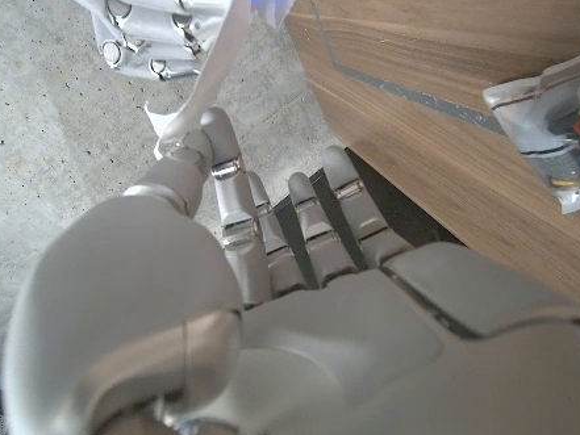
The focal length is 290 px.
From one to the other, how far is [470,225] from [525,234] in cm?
10.3

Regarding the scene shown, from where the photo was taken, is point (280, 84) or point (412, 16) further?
point (280, 84)

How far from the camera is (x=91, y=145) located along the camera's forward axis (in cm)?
70.1

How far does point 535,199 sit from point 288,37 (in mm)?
633

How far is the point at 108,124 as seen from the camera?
27.27 inches

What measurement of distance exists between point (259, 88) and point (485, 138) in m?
0.583

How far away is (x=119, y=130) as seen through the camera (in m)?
0.707

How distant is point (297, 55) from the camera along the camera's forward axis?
77.7cm

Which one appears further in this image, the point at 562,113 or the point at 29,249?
the point at 29,249

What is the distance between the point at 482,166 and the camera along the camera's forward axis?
1.233 feet

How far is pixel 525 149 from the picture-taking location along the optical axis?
0.824 feet

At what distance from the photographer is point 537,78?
0.232 metres

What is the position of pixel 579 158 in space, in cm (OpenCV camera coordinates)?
(17.8, -3.4, 21.0)

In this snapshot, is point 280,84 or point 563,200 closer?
point 563,200

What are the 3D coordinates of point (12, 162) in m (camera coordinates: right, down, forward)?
(-0.705, -0.129, 0.656)

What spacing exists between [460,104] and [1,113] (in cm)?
89.7

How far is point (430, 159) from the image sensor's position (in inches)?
18.71
